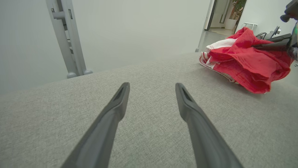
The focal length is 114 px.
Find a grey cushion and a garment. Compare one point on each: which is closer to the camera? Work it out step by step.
Grey cushion: pixel (139, 77), depth ~ 27.2 cm
Garment: pixel (251, 63), depth ~ 24.7 cm
Depths: 24.7 < 27.2
Closer: garment
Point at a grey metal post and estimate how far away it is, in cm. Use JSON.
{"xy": [67, 46], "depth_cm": 47.5}
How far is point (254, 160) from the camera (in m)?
0.129
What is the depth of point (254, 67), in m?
0.241
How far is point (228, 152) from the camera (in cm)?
5.2
